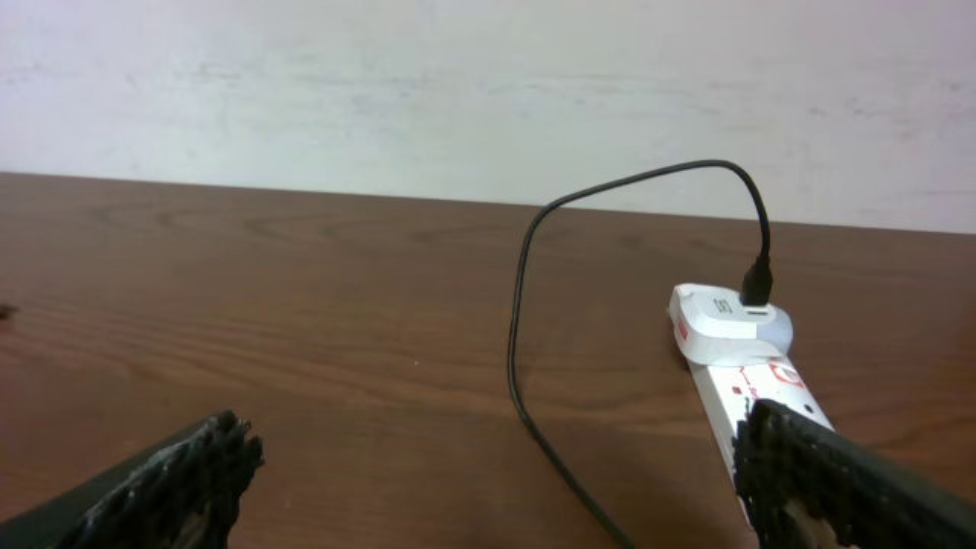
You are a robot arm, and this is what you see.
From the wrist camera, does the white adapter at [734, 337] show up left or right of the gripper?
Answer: Right
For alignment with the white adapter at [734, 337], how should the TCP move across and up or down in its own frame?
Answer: Right: 16.5 cm, down: 10.4 cm
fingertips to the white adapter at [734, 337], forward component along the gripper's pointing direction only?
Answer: 20.8 cm
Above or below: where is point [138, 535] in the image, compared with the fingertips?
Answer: Below
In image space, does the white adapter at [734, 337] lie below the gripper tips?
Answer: No
